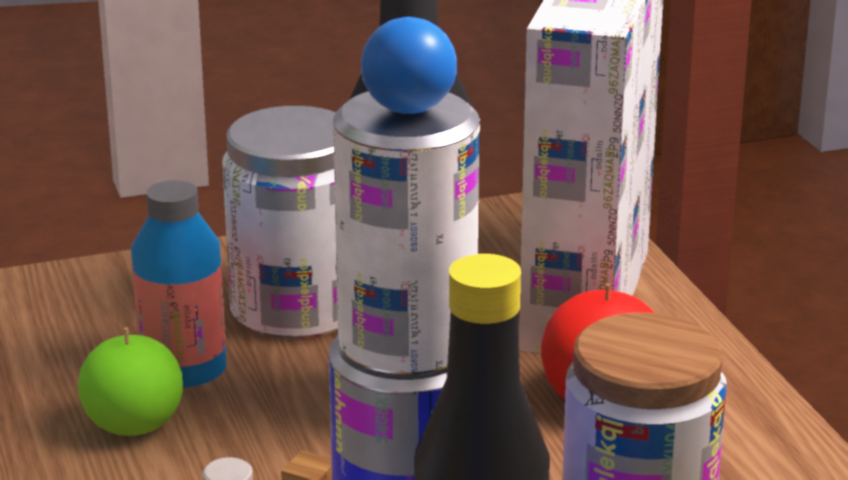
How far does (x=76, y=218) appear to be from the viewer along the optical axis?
3.39m

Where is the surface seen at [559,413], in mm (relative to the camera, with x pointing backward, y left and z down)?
(-1123, -80, 103)

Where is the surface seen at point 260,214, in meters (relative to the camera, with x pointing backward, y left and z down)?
(-1.158, 0.100, -0.016)

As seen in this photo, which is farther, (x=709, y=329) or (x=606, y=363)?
(x=709, y=329)

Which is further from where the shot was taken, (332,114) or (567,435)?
(332,114)

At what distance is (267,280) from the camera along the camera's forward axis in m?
1.18

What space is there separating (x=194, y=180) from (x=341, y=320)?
2641 mm

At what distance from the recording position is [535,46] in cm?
109.3

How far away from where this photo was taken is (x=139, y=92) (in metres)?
3.38

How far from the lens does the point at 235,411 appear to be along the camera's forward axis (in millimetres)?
1125

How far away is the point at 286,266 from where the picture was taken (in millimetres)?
1171

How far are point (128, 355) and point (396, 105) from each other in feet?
1.04

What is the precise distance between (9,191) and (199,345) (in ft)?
8.01

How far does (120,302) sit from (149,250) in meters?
0.14

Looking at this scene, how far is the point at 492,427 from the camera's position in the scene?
804 millimetres

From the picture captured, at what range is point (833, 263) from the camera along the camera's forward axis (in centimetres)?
323.9
